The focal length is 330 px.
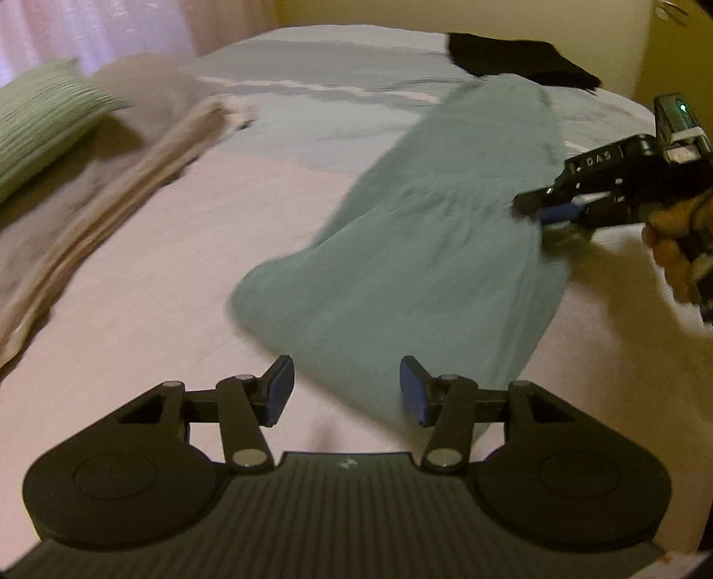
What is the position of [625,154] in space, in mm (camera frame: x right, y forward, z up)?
(209, 176, 103)

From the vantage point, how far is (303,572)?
1.42 inches

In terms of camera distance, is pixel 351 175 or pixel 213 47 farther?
pixel 213 47

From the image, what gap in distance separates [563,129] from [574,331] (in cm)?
39.0

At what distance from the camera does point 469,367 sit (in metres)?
0.212

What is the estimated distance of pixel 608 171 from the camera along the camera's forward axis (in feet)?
0.642

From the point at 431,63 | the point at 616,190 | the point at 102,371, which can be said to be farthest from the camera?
the point at 431,63

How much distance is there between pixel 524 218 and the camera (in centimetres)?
29.8

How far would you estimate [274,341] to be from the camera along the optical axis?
0.267 meters

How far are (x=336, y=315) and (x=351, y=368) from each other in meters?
0.045

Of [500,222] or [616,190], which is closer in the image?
[616,190]

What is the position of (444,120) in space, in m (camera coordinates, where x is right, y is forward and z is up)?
(0.140, 0.450, 0.256)

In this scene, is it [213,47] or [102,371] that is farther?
[213,47]

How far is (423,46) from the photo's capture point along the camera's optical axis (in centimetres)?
70.0

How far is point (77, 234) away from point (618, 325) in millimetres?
653

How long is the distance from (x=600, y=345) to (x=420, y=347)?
168 mm

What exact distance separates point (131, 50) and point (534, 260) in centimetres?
180.3

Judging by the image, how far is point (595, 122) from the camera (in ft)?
1.459

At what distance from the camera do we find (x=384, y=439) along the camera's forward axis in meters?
0.206

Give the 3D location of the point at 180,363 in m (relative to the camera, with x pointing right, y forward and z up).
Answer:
(-0.159, 0.272, -0.069)

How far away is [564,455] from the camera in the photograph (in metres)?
0.056

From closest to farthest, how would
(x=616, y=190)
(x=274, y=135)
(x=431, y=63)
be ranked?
(x=616, y=190) < (x=274, y=135) < (x=431, y=63)

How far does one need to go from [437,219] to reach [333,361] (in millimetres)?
180
